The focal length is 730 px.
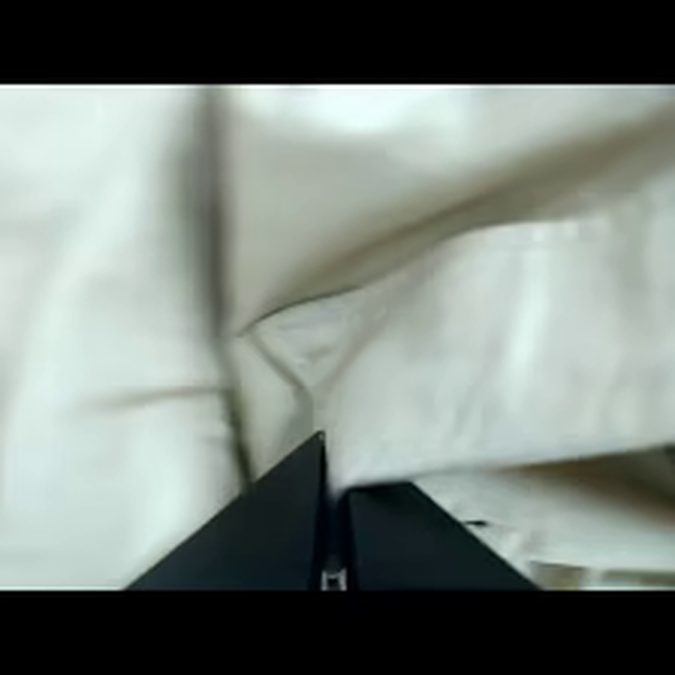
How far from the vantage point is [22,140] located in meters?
0.196
